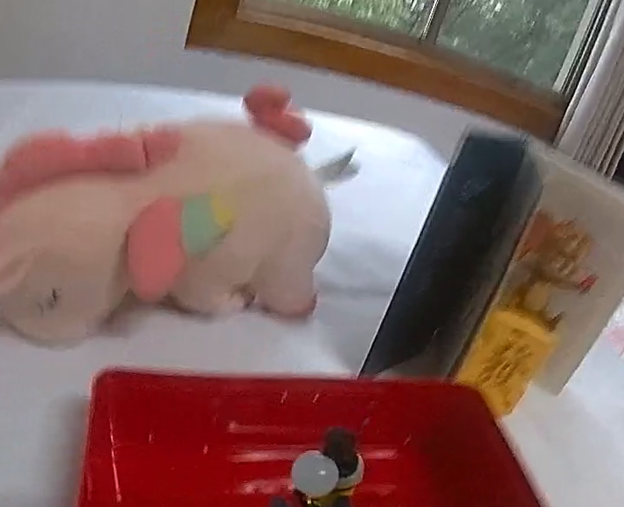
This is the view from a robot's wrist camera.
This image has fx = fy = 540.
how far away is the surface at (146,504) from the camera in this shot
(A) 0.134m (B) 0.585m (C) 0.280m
(C)
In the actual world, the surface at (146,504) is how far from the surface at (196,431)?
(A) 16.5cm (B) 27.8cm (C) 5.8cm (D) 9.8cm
(C)
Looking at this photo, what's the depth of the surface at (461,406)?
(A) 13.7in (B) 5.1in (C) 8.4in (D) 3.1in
(A)
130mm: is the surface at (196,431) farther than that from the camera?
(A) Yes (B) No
(A)
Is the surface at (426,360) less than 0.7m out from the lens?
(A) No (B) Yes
(B)
